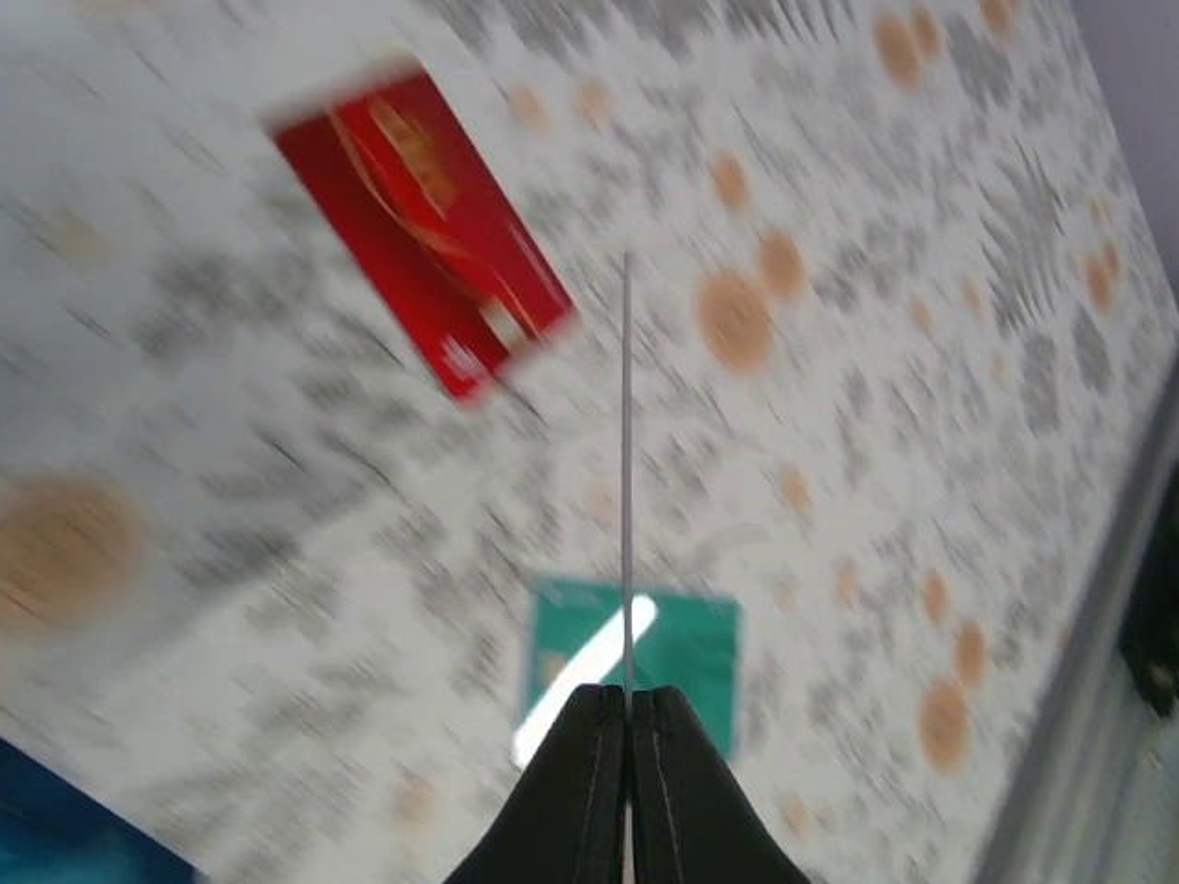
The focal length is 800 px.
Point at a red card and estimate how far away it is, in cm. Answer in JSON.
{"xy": [380, 151], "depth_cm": 21.3}
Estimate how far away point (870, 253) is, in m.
0.363
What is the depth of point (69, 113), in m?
0.168
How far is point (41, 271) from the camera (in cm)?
16.1
